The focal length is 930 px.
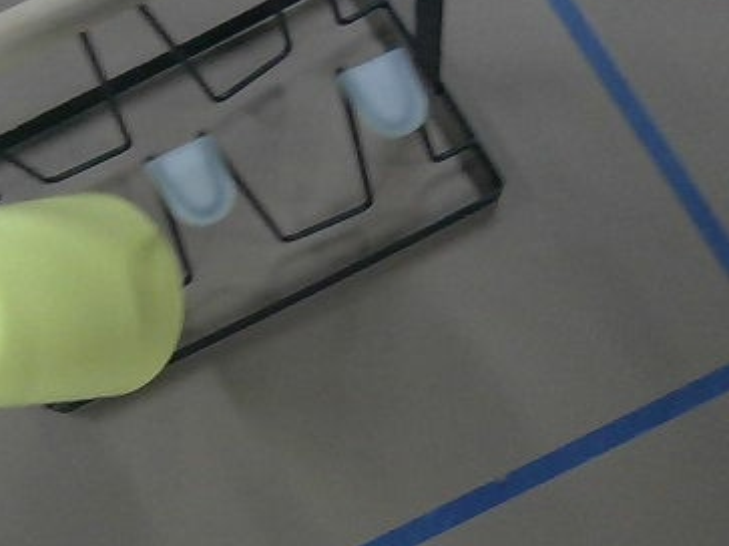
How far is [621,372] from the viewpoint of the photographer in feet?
1.349

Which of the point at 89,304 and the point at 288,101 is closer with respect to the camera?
the point at 89,304

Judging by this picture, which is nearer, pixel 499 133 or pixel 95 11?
pixel 95 11

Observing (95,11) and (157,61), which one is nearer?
(95,11)

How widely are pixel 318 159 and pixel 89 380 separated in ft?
0.589

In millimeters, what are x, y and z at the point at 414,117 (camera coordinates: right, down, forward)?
(15, -46, 278)

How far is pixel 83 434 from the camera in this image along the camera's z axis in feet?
1.351

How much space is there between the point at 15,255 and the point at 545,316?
237 millimetres

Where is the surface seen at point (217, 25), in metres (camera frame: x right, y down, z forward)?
(-0.071, -0.121, 0.452)

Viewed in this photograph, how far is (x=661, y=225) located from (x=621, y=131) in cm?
4.7

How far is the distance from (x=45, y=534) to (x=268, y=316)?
0.140 m

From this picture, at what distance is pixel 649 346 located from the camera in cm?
41.3

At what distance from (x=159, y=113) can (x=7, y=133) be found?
75 millimetres

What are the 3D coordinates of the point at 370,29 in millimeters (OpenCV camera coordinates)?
(2, -116, 448)

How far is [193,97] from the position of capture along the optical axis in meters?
0.445

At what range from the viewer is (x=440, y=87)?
435 millimetres

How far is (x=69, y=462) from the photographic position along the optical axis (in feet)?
1.343

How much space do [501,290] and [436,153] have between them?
69mm

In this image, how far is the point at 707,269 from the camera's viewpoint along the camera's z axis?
41.9 cm

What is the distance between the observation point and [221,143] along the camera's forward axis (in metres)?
0.439

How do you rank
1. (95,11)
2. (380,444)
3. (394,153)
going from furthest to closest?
1. (394,153)
2. (380,444)
3. (95,11)

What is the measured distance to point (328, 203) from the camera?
430mm

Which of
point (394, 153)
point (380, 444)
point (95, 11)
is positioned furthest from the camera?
point (394, 153)
